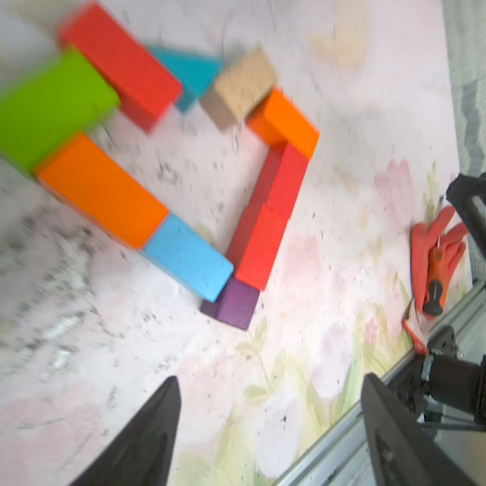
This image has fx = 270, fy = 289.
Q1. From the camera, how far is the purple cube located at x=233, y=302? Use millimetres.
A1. 198 mm.

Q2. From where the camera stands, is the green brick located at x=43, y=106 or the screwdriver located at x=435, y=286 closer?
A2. The green brick.

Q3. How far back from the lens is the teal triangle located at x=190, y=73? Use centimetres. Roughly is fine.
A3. 18 cm.

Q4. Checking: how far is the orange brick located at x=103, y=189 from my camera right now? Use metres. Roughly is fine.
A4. 0.15 m.

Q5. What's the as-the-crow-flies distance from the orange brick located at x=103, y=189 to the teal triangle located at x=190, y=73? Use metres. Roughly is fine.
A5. 0.09 m.

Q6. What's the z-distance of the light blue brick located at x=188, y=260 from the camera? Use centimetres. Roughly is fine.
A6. 18 cm.

